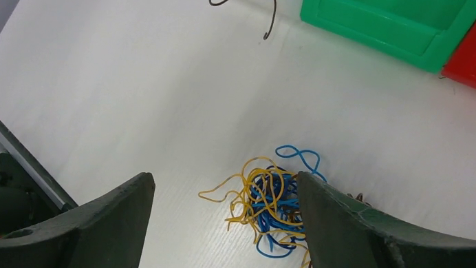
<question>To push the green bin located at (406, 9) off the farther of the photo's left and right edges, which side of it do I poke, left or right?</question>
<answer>right</answer>
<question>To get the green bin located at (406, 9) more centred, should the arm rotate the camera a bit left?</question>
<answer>no</answer>
